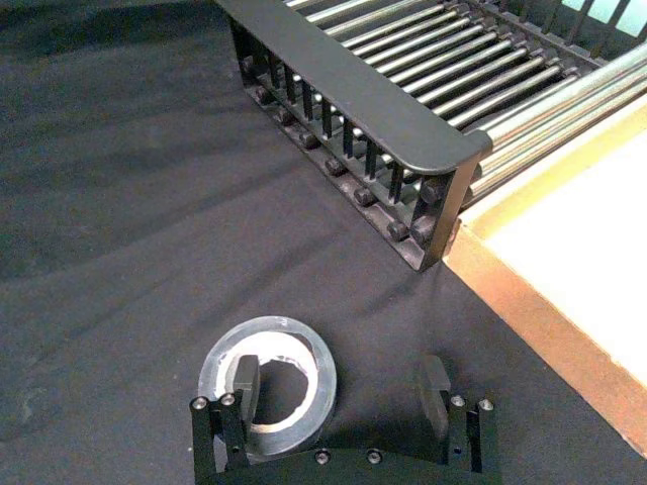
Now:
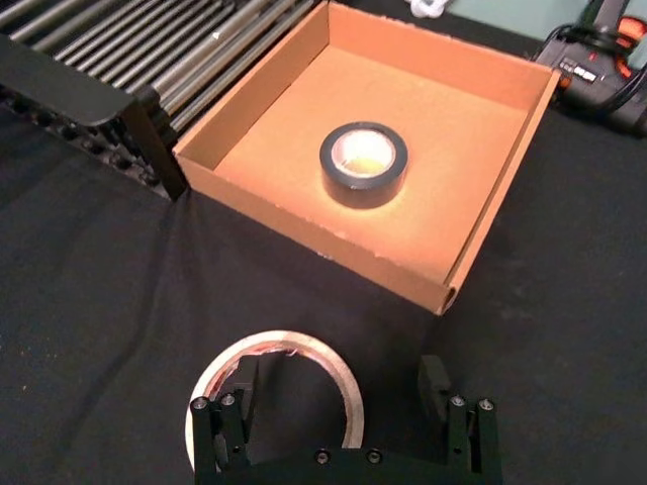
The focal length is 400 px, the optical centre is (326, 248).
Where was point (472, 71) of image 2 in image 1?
out of view
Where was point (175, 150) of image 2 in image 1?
[463, 217]
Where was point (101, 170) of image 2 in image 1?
[336, 197]
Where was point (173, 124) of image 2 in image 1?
[474, 185]
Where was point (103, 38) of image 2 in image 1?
[368, 48]
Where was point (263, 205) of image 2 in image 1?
[571, 339]
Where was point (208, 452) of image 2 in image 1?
on the gripper
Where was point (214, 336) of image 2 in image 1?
out of view
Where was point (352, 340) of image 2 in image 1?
out of view
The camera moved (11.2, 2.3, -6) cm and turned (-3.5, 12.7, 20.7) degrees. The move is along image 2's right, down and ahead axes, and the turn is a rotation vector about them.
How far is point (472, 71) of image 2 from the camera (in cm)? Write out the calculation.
Same point in image 1: out of view, so can't triangulate
Depth ~ 31.5 cm
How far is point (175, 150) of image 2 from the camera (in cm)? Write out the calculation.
Same point in image 1: (463, 217)
Lens distortion: small
With the camera's turn undone = (463, 217) rotated by (3.5, -12.7, -20.7) degrees = (349, 165)
Shift in x = 349 - 175 = 174 px
Pixels from centre = 349 - 326 = 23 px
Depth = (focal length * move right - pixels from centre * move ahead) / shift = (400 * 11.2 - 23 * (-6)) / 174 = (4480 - (-138)) / 174 = 4618 / 174 = 26.5 cm
